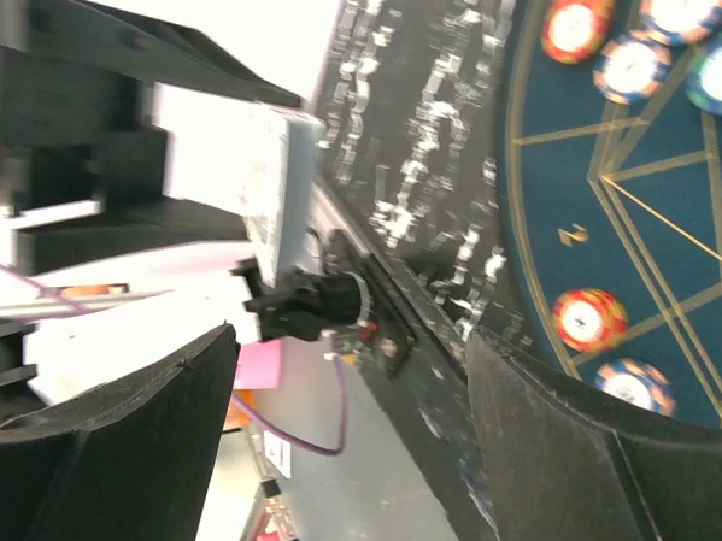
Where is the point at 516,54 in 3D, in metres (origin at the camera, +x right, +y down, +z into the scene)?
(0.118, -0.164, 0.360)

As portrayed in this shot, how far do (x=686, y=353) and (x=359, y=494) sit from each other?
0.441m

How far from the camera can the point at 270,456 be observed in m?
0.847

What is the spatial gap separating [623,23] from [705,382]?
0.719ft

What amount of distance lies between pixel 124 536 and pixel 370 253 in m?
0.480

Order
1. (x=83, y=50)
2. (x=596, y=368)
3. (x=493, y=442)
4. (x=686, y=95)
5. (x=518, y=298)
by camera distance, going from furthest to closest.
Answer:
1. (x=518, y=298)
2. (x=596, y=368)
3. (x=686, y=95)
4. (x=83, y=50)
5. (x=493, y=442)

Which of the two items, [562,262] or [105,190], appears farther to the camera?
[562,262]

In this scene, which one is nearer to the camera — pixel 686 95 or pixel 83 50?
pixel 83 50

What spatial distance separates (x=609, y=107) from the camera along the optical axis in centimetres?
30.2

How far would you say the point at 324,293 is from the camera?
0.505m

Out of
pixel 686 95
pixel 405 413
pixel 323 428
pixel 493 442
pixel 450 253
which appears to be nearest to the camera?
pixel 493 442

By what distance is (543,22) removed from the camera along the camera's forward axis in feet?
1.110

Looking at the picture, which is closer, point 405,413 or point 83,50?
point 83,50

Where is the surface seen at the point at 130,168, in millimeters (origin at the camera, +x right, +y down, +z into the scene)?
(-123, -55, 250)

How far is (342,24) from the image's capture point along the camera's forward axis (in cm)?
57.1

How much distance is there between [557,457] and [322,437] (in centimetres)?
62.9

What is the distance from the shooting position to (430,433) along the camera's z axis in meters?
0.472

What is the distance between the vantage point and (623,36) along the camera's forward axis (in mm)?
290

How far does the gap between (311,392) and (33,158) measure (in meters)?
0.541

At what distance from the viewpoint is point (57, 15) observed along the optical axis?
0.173 metres

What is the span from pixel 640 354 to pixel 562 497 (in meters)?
0.255

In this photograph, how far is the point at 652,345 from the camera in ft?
0.941

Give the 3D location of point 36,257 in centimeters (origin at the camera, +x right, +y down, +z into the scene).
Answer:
(-14.1, -0.6, 20.2)
